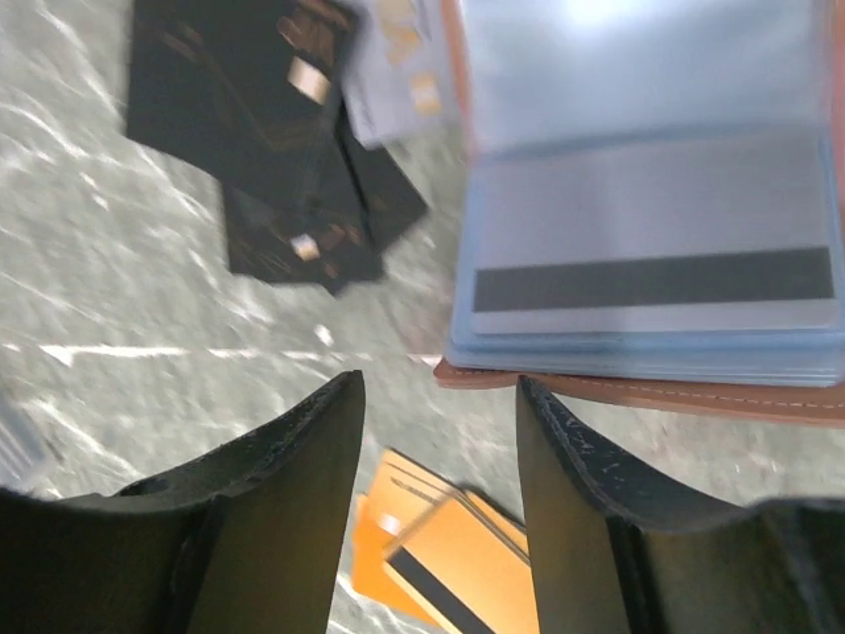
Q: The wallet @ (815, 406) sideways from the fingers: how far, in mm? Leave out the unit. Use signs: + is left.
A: -82
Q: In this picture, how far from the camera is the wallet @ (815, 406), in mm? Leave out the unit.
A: 122
